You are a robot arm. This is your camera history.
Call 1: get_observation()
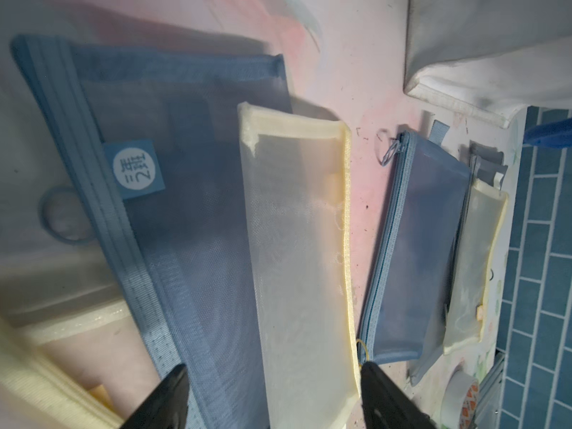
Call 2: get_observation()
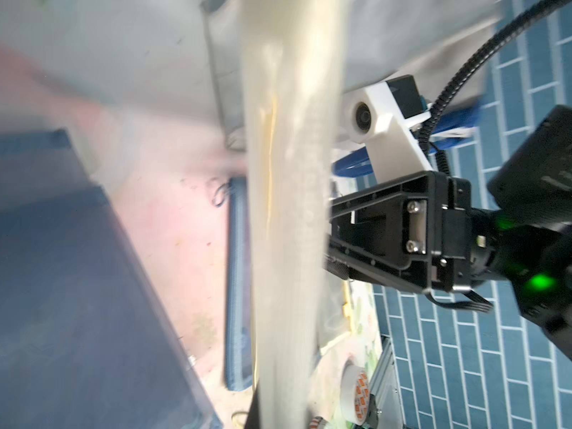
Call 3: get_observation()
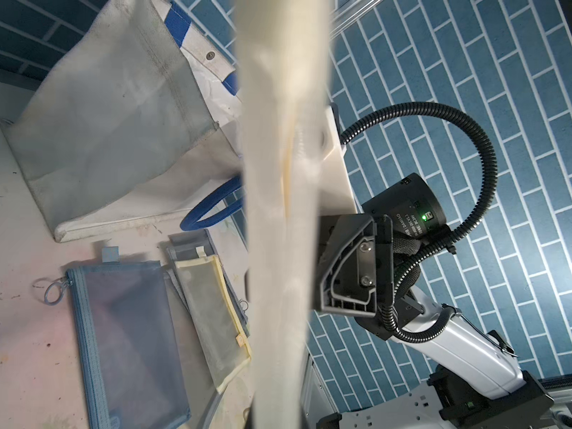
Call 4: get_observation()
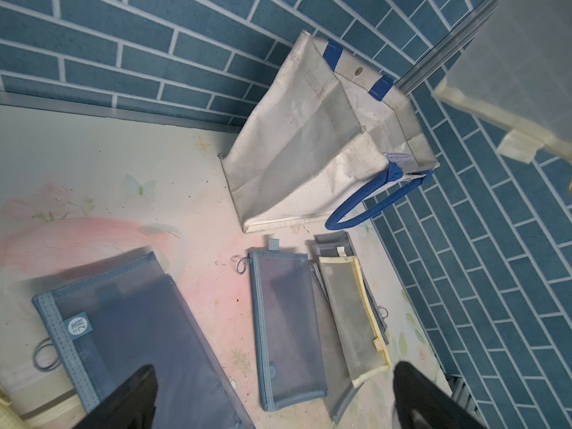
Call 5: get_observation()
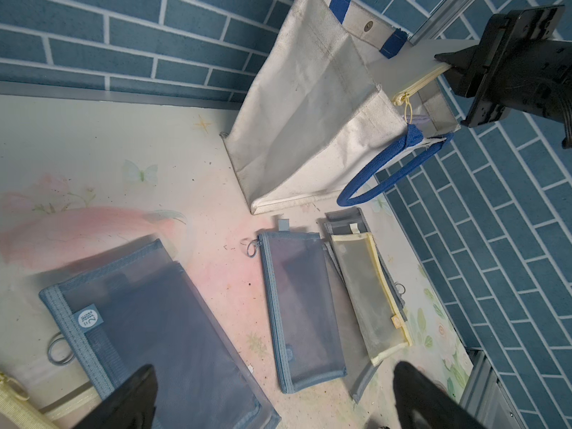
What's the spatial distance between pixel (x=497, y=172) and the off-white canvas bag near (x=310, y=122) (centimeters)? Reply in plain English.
52.6 cm

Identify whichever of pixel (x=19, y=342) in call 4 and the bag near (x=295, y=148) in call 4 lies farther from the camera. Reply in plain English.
the bag near (x=295, y=148) in call 4

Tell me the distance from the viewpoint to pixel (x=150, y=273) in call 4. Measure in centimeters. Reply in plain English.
About 29.6 cm.

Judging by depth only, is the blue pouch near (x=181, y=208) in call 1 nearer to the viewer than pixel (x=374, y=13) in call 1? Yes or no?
Yes.

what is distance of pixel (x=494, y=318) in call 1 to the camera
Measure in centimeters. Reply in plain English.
About 55.1 cm from the camera.

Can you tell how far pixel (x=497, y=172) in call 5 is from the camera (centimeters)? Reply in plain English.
That's 58.4 cm.

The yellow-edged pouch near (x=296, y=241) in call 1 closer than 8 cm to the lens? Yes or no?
No.

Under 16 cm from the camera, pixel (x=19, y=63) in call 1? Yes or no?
Yes.

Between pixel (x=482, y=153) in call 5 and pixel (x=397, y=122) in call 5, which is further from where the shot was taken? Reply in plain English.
My answer is pixel (x=482, y=153) in call 5.

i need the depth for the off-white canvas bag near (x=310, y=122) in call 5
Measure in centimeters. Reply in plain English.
Depth: 32.1 cm.

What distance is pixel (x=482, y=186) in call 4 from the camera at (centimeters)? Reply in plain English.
Approximately 60.6 cm.

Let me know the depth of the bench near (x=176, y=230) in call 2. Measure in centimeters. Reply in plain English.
22.2 cm from the camera.

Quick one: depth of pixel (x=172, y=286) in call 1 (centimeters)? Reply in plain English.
Depth: 11.8 cm.

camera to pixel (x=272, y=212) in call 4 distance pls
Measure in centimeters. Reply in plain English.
It's 40.7 cm away.

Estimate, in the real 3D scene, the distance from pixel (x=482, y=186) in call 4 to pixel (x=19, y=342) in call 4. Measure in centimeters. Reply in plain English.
Just about 84.6 cm.

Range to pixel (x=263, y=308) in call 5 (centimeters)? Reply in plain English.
35.2 cm.

